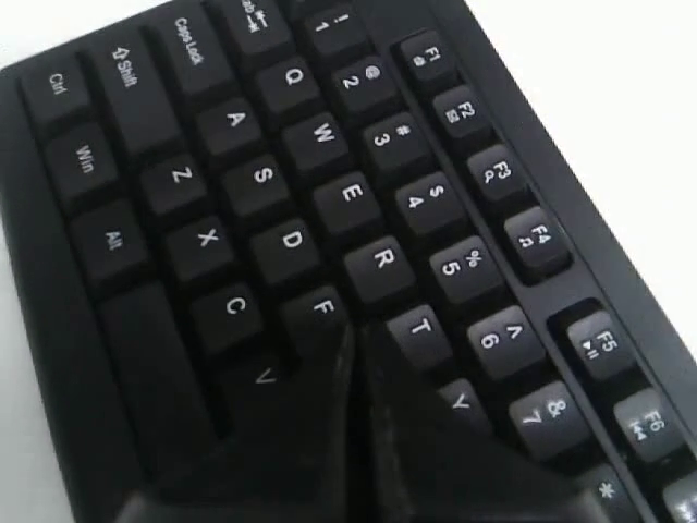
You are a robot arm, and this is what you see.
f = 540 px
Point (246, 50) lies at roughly 5.9in from the camera.
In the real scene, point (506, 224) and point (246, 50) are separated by 3.3in, point to point.
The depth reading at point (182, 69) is 5.8in.
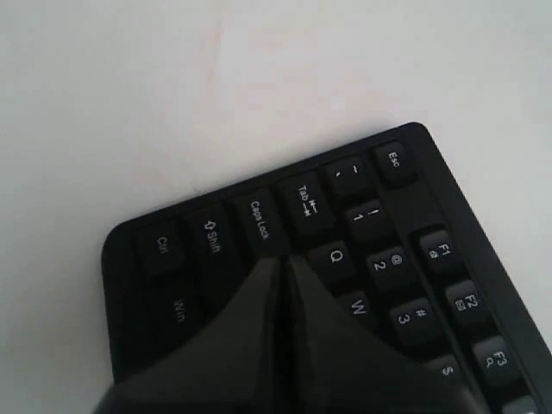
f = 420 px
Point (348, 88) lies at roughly 8.1in from the camera.
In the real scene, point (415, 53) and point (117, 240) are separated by 6.5in, point to point.
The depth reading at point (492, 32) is 8.5in.
